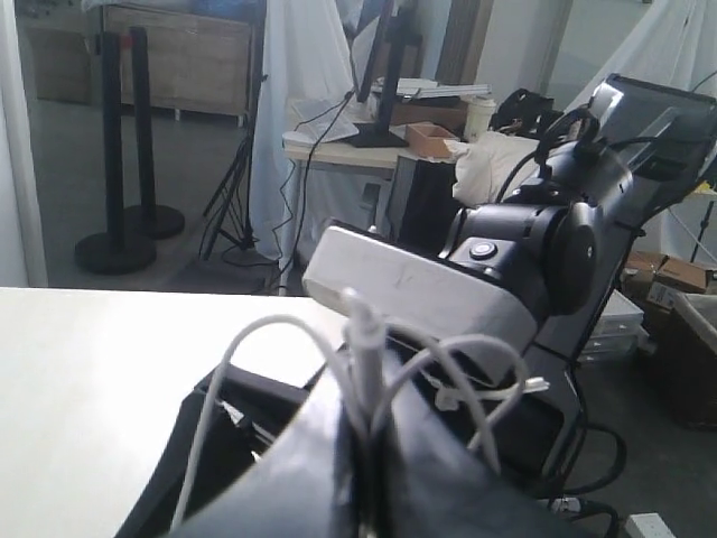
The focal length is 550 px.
i need the depth for pixel (314, 107)
1) 3 ft
2) 2 ft
3) 6 ft
4) 4 ft

3

i need the depth for pixel (692, 454)
1) 4 ft
2) 6 ft

2

Distance from camera: which is greater, pixel (234, 36) or pixel (193, 303)?
1) pixel (234, 36)
2) pixel (193, 303)

1

